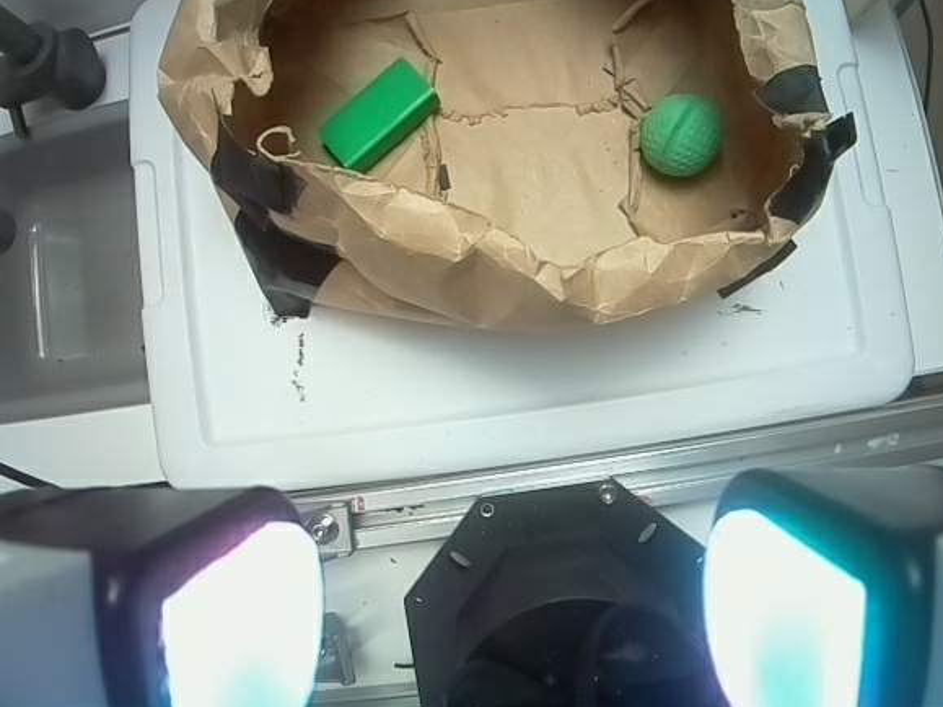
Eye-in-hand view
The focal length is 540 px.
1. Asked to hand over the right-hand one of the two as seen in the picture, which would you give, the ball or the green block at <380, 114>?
The ball.
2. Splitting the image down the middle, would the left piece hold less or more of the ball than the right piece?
Less.
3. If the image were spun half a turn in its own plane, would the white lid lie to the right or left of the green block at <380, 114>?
Left.
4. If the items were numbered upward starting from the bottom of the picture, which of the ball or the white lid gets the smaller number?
The white lid.
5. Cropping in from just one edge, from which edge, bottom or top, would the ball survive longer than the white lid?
Bottom.
